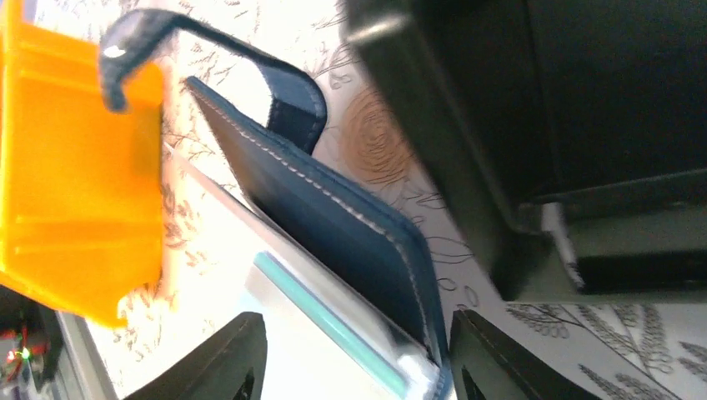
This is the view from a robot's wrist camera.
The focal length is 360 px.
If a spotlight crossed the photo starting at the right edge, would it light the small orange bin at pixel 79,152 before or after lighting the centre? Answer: After
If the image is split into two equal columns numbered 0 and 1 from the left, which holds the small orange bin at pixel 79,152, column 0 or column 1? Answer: Column 0
